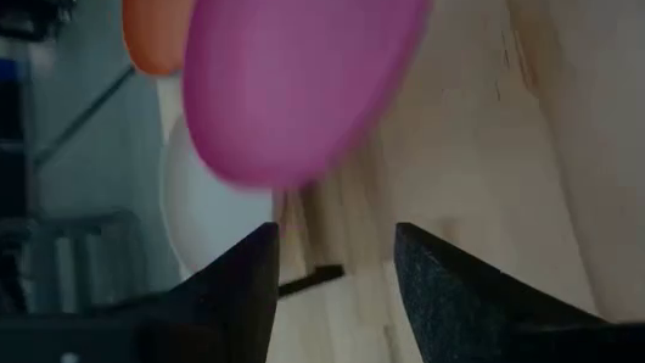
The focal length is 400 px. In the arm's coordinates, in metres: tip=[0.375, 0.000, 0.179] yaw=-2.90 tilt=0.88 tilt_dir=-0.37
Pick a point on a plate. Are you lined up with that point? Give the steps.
Plate: pixel (299, 56)
Where the gripper would land if lowered straight down: (533, 230)
Gap right in the picture ~ -0.067 m
Gap up in the picture ~ 0.089 m
Picture right, in the arm's axes = (cos(yaw), sin(yaw)) = (cos(-2.90), sin(-2.90)) = (-0.971, -0.239)
Picture up, in the arm's axes = (-sin(yaw), cos(yaw)) = (0.239, -0.971)
Move = gap right * picture right + gap up * picture up = -0.067 * (-0.971, -0.239) + 0.089 * (0.239, -0.971) = (0.086, -0.070) m
Goal = tip + move = (0.375, 0.000) + (0.086, -0.070) = (0.461, -0.070) m
Length of the move = sqrt(0.086**2 + (-0.070)**2) = 0.111 m
Lined up (within 0.02 m)? 0.111 >= 0.02, so no
